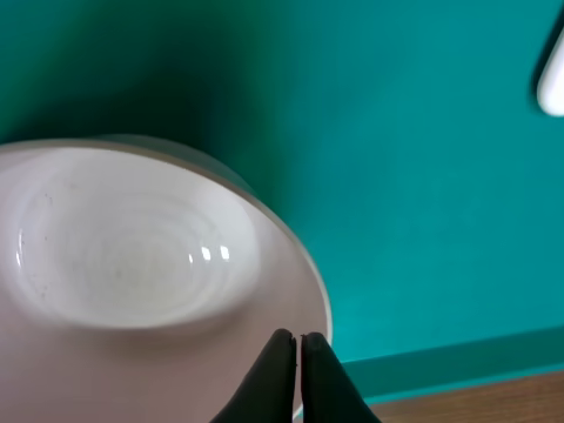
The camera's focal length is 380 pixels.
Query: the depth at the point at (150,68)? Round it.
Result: Around 12 cm.
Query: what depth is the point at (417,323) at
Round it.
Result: That's 18 cm.
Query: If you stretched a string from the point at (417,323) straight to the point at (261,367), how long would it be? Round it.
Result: Best guess: 13 cm.
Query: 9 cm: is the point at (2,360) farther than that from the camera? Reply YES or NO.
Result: YES.
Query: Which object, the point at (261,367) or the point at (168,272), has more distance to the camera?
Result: The point at (168,272) is further.
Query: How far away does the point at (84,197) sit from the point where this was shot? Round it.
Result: About 13 cm from the camera.
